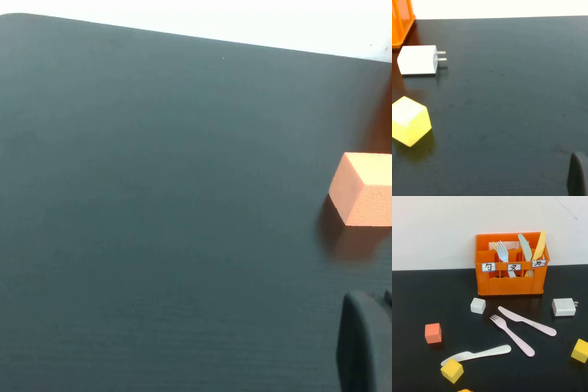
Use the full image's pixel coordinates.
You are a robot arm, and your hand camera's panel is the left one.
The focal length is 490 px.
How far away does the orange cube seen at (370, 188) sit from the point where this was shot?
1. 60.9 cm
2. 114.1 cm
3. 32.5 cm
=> 3
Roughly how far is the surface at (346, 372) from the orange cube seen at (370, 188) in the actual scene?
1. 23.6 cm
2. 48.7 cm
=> 1
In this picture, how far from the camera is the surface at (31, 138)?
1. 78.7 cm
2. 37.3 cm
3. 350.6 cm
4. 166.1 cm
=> 2
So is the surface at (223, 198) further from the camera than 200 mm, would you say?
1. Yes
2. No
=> 1
